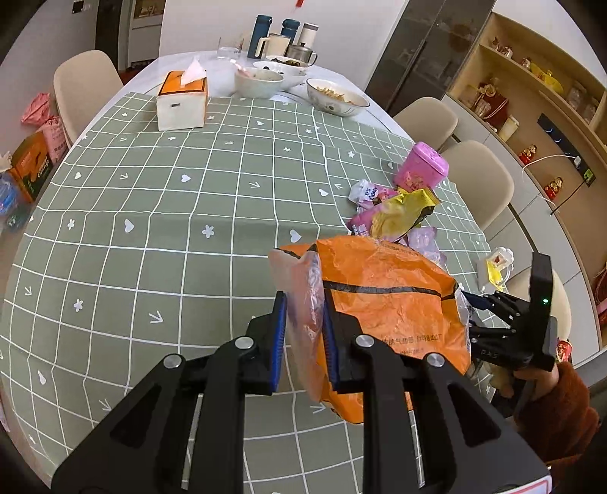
[INFO] farthest of point (247, 359) and point (483, 339): Point (483, 339).
[INFO] distance camera to point (221, 190): 0.290 meters.
[INFO] camera-nearest of point (147, 364) and point (453, 222): Point (147, 364).
